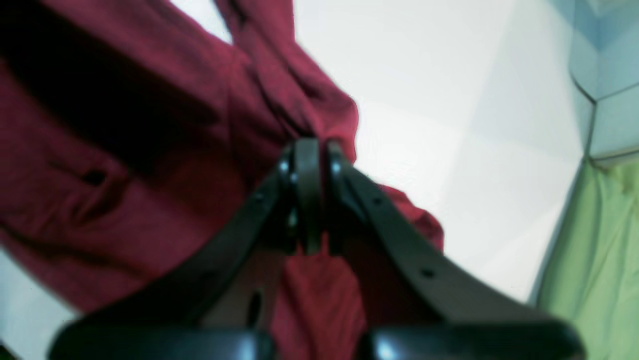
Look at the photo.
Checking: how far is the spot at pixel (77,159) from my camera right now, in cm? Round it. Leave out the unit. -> 16
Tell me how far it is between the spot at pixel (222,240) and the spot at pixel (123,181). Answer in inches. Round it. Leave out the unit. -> 5
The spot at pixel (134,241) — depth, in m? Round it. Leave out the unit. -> 0.16
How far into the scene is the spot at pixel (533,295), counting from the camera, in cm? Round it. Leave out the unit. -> 29
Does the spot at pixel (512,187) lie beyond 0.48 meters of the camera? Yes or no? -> no
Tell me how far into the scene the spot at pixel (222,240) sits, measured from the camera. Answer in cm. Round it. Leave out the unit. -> 7
